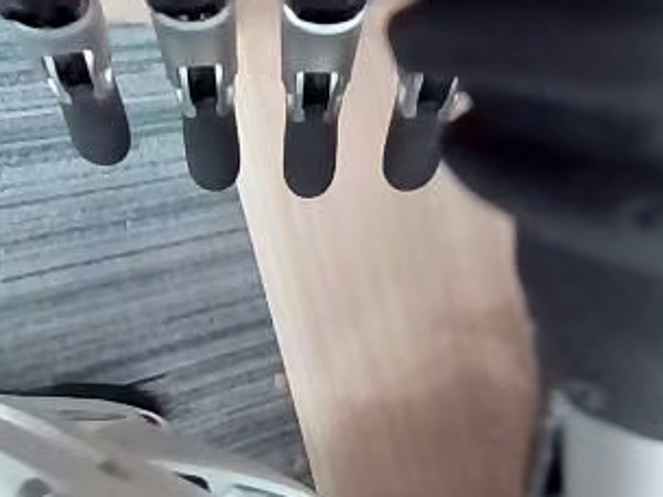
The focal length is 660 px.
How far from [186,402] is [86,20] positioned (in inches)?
20.49

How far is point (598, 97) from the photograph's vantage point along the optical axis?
0.142 ft

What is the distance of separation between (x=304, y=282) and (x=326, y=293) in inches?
0.93

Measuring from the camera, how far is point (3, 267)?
1.786ft

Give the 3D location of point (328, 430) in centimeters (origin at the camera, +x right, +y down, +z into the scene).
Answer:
(-0.3, 16.6, 59.0)

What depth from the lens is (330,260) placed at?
2.014 ft

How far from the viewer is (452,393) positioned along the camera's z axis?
65.0 centimetres

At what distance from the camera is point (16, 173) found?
562 millimetres

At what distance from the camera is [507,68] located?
0.157ft

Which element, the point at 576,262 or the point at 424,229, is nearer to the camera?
the point at 576,262

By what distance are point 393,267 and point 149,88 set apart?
28.8cm

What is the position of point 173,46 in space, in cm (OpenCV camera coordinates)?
(-3.4, -4.3, 14.3)

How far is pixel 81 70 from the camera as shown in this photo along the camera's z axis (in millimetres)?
135

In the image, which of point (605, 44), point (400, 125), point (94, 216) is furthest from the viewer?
point (94, 216)

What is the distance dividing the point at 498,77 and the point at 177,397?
0.586 metres

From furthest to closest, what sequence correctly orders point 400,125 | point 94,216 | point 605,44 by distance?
1. point 94,216
2. point 400,125
3. point 605,44

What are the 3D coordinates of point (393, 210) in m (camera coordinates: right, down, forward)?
(0.059, -0.036, 0.649)

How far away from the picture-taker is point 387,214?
2.118ft

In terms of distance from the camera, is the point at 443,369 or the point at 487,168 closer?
the point at 487,168

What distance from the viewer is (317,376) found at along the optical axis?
0.594m

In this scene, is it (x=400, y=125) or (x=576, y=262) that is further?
(x=400, y=125)

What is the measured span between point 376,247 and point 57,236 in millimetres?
291

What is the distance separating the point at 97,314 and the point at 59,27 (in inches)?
19.52
